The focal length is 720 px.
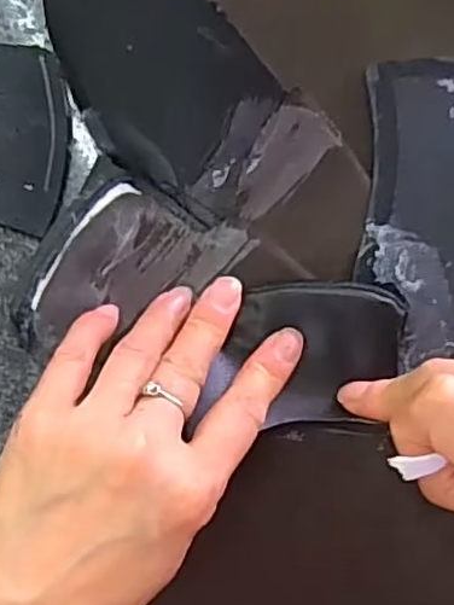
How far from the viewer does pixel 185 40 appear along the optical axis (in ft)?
0.867

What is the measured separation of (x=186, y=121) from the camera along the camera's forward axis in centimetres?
27.8

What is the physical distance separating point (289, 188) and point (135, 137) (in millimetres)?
63

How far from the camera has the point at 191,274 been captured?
0.295m

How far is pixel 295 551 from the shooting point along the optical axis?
27.9 cm

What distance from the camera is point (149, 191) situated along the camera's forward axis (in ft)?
0.961

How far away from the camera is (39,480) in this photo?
222 millimetres

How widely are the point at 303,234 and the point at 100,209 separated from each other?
0.264 ft

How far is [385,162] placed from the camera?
0.297 m

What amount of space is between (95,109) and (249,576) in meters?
0.194

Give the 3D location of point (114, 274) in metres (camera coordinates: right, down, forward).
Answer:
(-0.045, -0.010, 0.286)

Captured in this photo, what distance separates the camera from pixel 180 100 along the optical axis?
275mm

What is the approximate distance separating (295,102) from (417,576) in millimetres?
187

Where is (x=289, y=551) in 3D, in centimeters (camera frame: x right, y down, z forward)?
(2.5, 9.9, 27.9)

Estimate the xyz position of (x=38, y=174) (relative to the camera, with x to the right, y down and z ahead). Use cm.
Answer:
(-7.8, -5.1, 29.9)

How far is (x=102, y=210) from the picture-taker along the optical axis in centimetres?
27.7

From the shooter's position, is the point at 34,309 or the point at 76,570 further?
the point at 34,309

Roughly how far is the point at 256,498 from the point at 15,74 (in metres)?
0.197

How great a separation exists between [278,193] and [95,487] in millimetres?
138
